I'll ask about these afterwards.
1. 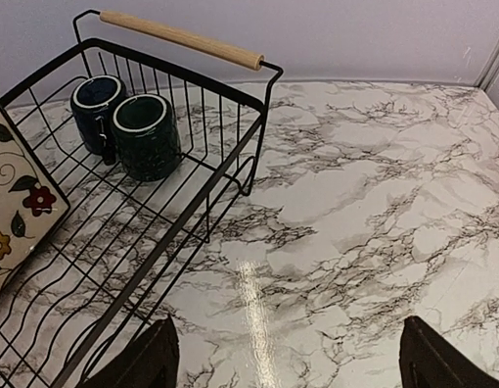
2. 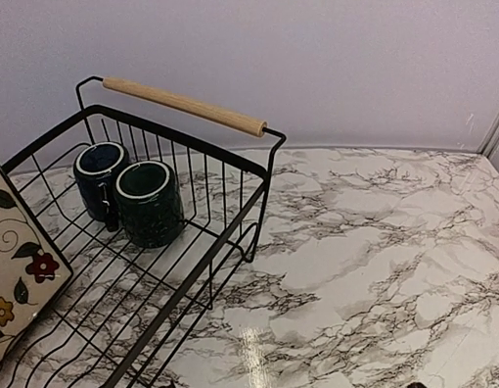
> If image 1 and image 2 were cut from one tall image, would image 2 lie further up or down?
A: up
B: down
A
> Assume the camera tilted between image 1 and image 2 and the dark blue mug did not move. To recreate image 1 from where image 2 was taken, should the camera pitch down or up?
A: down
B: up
A
